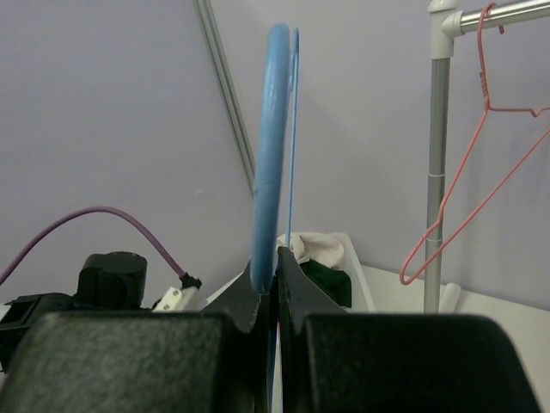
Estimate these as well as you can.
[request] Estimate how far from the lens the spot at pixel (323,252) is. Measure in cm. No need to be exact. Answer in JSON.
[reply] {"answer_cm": 85}
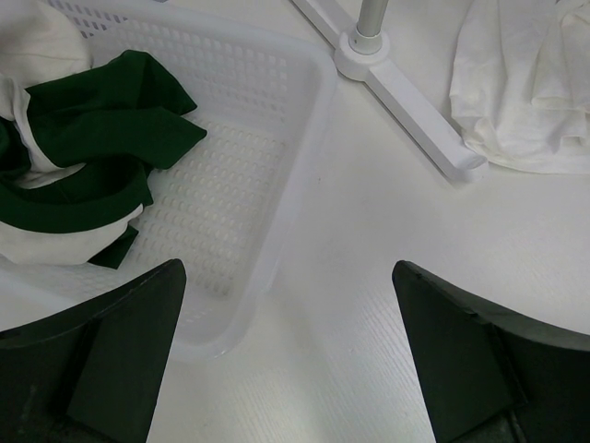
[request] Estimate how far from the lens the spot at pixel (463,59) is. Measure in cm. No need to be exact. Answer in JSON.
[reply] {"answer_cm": 40}
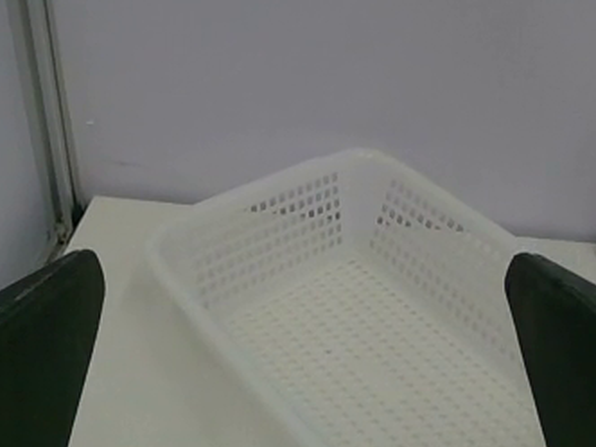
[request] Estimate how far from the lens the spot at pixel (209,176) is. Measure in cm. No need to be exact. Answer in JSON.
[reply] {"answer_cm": 75}
